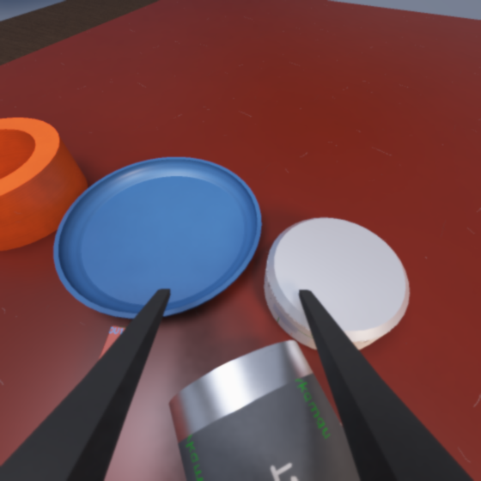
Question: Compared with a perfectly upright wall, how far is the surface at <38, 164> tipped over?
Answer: 90°

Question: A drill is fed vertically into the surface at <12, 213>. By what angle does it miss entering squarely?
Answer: 90°

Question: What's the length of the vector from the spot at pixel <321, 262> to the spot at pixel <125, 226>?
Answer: 158 mm

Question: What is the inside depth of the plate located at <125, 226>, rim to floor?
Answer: 12 mm

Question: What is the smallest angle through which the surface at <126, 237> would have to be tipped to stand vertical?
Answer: 90°

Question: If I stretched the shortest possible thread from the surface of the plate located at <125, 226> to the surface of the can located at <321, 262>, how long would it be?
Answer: 12 mm

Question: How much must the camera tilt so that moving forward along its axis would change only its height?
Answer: 36°

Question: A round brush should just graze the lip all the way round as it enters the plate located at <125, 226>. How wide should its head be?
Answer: 151 mm

